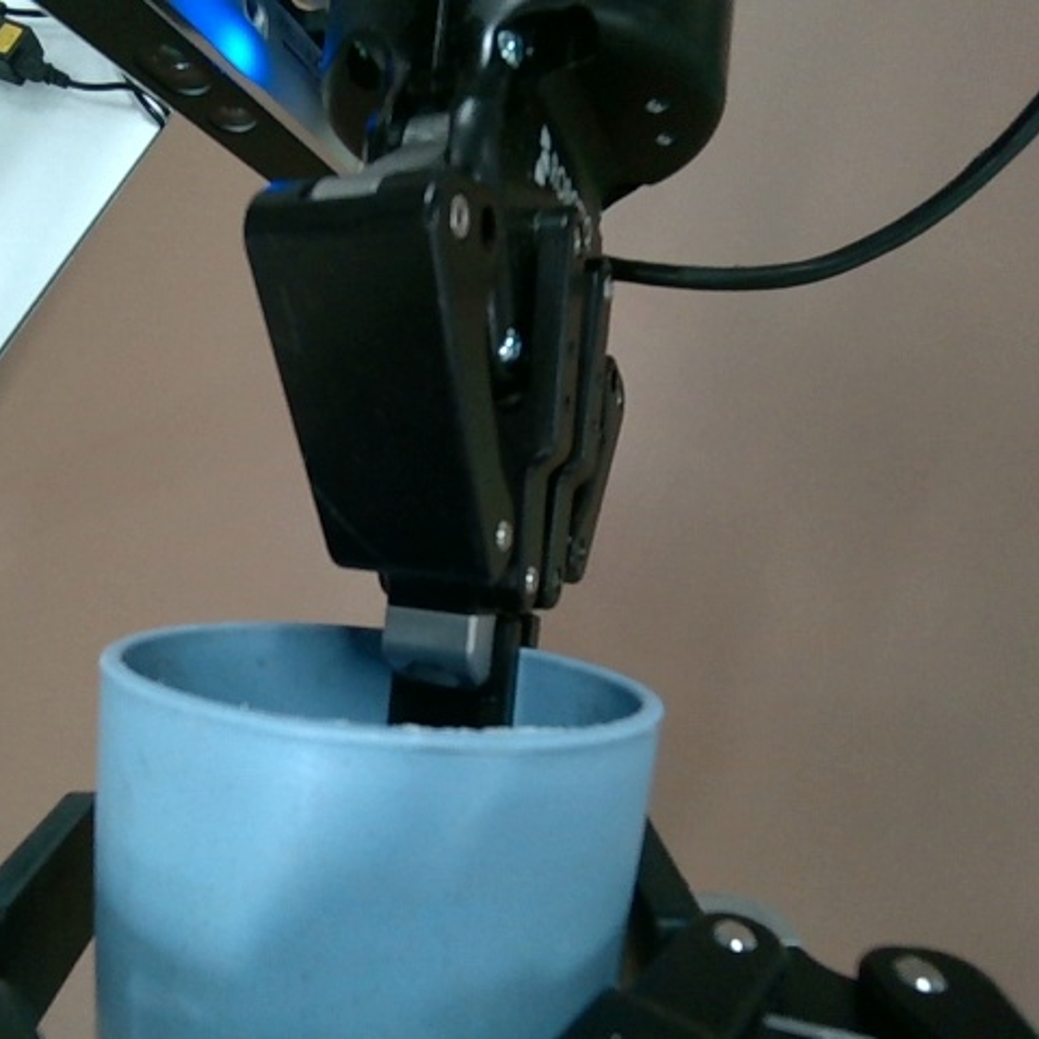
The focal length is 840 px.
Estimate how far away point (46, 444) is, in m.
0.65
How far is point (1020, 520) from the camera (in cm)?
60.1
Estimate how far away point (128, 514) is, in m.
0.63
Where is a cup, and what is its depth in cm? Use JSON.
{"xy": [319, 871], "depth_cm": 10.0}
